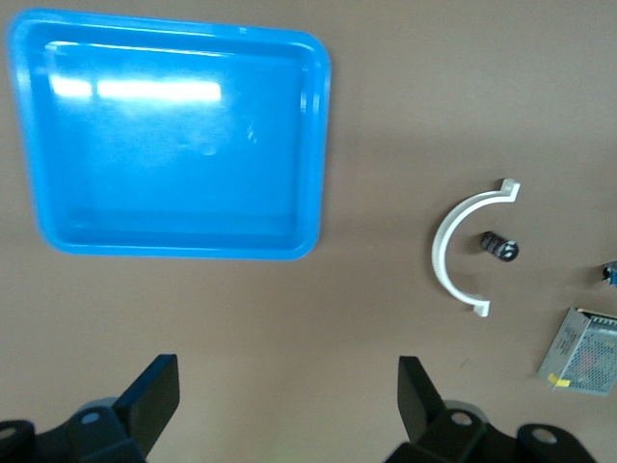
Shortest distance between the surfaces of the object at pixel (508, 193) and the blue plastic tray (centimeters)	16.1
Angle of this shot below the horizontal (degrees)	72
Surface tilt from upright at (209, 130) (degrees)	90
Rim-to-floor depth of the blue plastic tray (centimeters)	2.5
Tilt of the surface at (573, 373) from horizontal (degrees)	1
